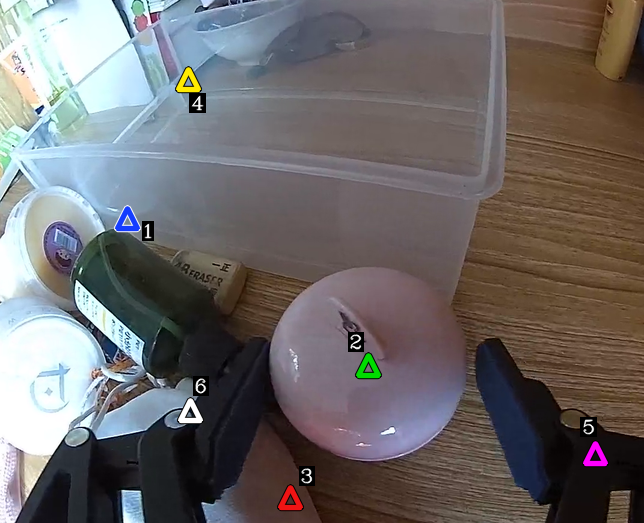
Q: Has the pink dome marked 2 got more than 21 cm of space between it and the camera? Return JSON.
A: {"answer": false}
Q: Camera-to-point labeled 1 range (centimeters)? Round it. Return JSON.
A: {"answer_cm": 18}
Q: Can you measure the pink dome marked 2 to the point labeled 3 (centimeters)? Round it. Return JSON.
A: {"answer_cm": 5}
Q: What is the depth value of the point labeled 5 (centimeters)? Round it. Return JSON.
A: {"answer_cm": 5}
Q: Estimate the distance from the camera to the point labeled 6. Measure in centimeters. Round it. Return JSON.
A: {"answer_cm": 8}
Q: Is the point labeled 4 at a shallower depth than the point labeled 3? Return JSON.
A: {"answer": false}
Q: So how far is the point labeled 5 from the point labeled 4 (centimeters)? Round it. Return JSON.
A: {"answer_cm": 34}
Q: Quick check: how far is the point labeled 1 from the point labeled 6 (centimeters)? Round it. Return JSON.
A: {"answer_cm": 13}
